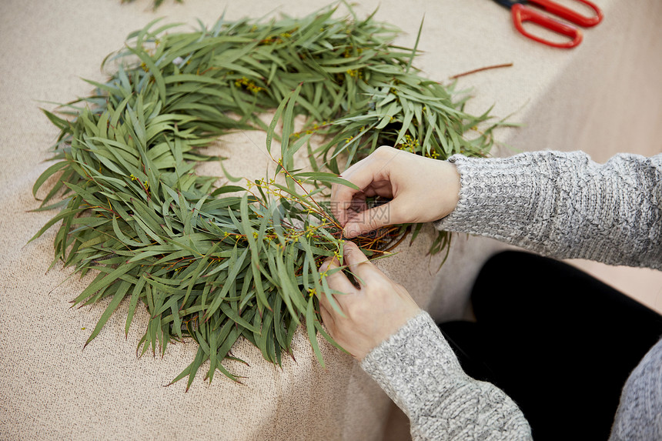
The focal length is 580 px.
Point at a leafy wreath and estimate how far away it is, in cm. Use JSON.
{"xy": [232, 224], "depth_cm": 48.5}
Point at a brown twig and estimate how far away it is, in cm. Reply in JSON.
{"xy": [481, 69], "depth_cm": 65.5}
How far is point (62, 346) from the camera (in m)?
0.458
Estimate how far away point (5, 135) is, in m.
0.577
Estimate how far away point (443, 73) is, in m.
0.652
